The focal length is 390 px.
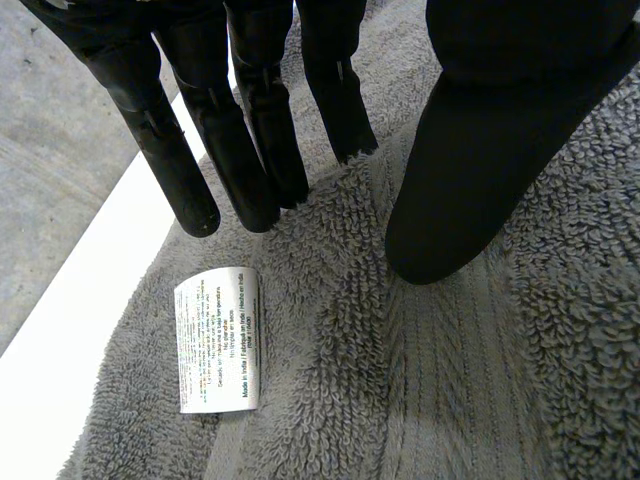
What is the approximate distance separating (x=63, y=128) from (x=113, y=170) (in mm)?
73

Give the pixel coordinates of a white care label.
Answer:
(218, 341)

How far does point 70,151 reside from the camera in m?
0.487

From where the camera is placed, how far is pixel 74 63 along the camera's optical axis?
1.617 feet

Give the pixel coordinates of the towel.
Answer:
(450, 380)

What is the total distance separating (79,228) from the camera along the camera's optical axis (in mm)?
490

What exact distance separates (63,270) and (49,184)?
0.347 ft

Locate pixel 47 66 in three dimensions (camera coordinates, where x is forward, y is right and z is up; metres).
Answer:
(0.473, -0.332, 0.215)

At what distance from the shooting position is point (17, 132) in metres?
0.449

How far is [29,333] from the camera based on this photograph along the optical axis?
0.423m

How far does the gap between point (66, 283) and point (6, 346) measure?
0.093 m

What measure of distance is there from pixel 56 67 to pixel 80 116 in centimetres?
6.1

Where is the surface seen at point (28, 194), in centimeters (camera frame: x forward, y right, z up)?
(45.5, -34.2, 5.7)

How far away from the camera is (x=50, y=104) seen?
47.3 centimetres

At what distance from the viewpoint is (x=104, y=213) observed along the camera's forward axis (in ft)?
1.612

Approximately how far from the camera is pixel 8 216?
0.440 m
